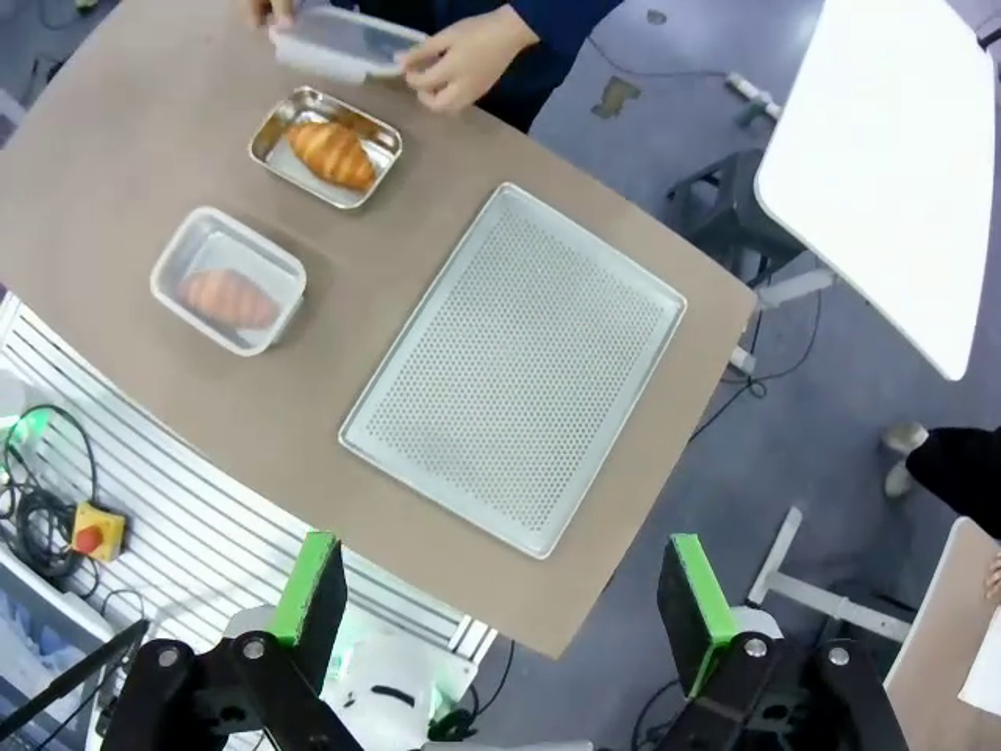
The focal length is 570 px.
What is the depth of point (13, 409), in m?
0.705
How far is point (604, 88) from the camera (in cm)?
174.9
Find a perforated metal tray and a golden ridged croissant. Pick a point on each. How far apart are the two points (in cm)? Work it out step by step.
Perforated metal tray: at (495, 407), depth ≈ 71.4 cm
Golden ridged croissant: at (324, 147), depth ≈ 65.3 cm
Gap in the image plane ≈ 39.5 cm
Depth gap = 71.4 − 65.3 = 6.1 cm
Distance = √(gap in the image plane² + depth gap²) = √(39.5² + 6.1²) = 40.0 cm
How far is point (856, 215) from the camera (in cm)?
82.8
